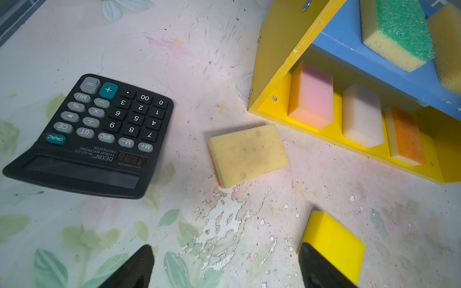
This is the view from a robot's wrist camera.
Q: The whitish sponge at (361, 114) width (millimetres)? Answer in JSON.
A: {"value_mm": 78}
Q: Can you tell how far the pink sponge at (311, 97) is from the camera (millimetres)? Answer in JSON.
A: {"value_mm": 278}
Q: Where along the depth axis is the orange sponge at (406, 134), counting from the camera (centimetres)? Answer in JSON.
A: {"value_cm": 34.6}
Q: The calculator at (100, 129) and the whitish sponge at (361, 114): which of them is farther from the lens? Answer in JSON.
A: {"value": "whitish sponge"}
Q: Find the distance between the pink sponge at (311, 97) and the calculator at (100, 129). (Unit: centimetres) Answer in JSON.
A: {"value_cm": 31.7}
